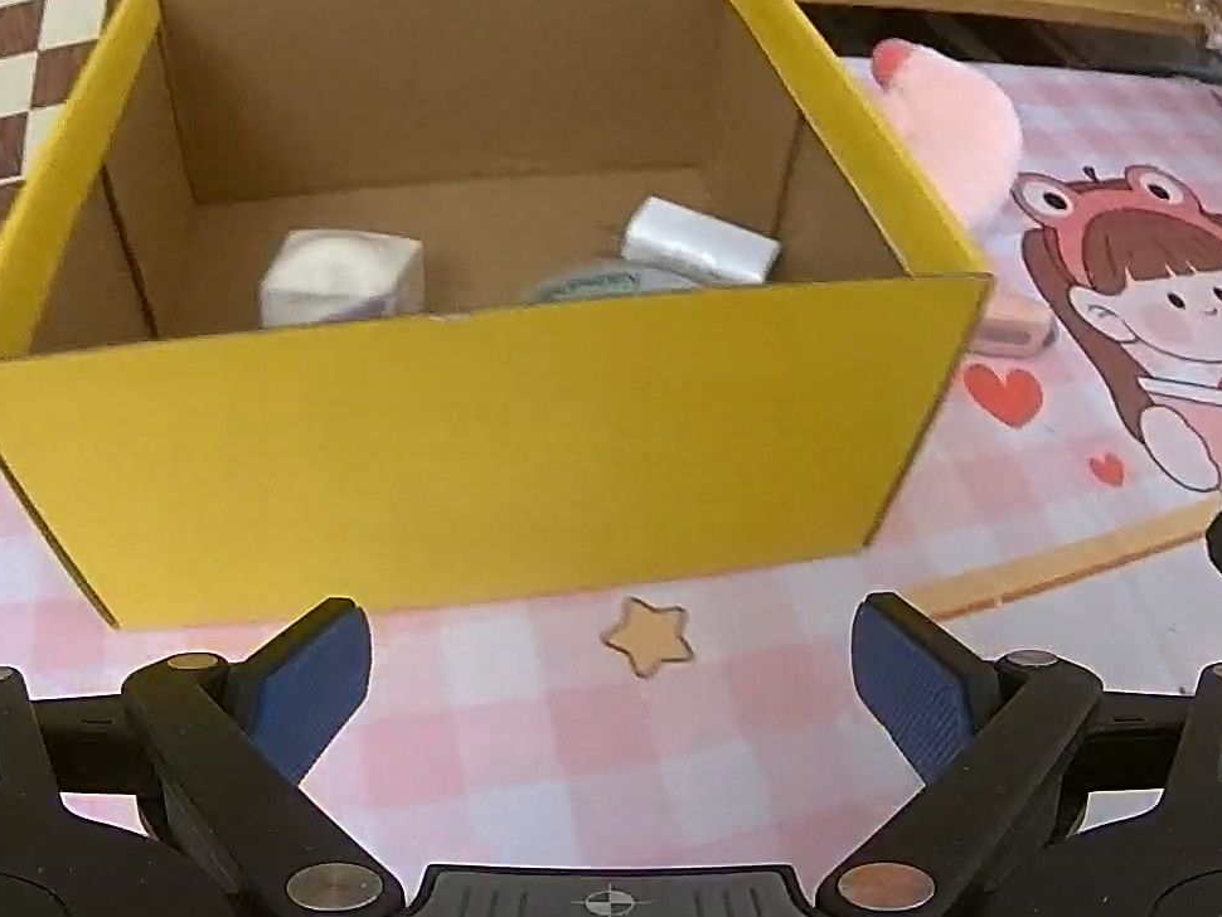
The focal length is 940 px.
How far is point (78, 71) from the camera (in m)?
0.34
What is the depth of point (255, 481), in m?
0.21
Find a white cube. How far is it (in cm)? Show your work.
Location: (342, 279)
Edges: (261, 281), (423, 268)
Span in pixels = √((423 − 261)² + (281 − 268)²) = 163 px
Actual span ≈ 5.8 cm
Distance = focal length × actual span / span in pixels = 940 × 5.8 / 163 = 33.4 cm
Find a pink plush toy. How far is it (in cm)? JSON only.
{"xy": [953, 134], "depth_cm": 36.2}
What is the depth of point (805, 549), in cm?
28.5
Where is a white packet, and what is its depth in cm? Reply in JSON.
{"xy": [701, 243], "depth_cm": 32.2}
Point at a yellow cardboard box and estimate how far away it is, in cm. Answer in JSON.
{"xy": [474, 436], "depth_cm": 21.4}
